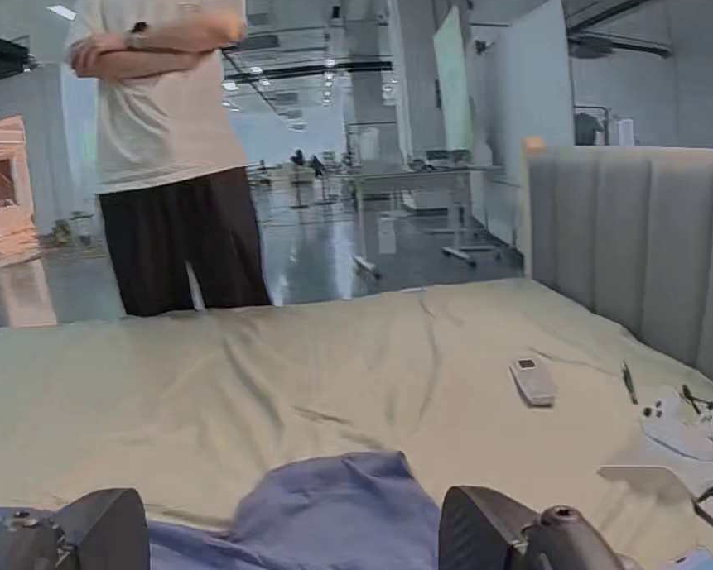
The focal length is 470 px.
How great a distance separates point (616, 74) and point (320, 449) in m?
8.17

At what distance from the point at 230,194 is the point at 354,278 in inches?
96.35

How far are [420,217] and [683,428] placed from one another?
535.8 centimetres

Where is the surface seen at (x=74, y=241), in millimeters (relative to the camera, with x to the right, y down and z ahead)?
(-4070, -661, 5991)

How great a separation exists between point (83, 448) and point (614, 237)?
99.1 cm

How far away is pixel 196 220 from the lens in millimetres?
1053

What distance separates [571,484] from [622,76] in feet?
26.74

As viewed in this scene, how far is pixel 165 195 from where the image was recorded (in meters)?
1.01

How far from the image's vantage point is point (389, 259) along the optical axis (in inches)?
153.21

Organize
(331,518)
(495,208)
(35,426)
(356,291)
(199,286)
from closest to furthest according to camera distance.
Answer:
(331,518) < (35,426) < (199,286) < (356,291) < (495,208)

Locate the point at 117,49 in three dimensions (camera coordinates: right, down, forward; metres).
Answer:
(-0.529, -0.546, 0.889)

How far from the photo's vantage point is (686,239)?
2.128ft

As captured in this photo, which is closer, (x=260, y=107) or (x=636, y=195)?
(x=636, y=195)

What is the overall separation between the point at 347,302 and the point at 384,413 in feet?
1.82

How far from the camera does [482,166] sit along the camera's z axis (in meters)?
3.65

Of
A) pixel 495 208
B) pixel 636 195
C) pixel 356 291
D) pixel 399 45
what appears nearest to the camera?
pixel 636 195

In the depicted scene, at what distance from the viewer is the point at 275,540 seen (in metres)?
0.40

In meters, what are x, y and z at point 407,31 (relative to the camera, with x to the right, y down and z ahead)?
(0.750, -3.316, 5.627)

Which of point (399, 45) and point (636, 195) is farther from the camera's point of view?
point (399, 45)

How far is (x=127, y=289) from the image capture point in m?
1.11

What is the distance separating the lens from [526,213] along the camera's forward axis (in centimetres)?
122.8

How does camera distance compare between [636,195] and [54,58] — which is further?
[54,58]

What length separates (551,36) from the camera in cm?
253.8
